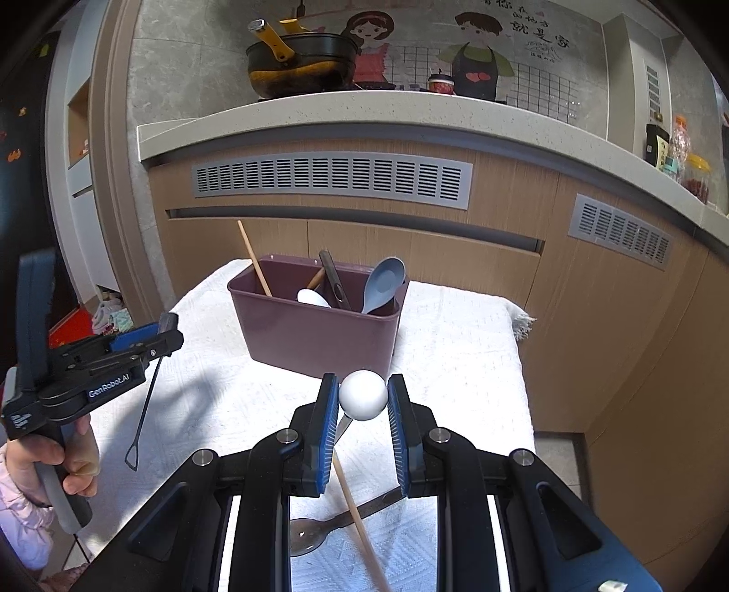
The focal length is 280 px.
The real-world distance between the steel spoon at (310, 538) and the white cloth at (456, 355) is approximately 27.7 centimetres.
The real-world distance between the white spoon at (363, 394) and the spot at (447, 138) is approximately 42.3 centimetres.
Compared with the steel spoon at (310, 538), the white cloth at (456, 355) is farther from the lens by 19.0 centimetres.
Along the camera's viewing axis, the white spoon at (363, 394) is 10.5 centimetres out.
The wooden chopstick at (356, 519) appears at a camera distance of 18.2 centimetres.
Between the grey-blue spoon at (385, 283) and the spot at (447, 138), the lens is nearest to the grey-blue spoon at (385, 283).
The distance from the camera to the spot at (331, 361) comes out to 29.4 centimetres.
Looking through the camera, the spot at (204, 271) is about 66.1 centimetres away.
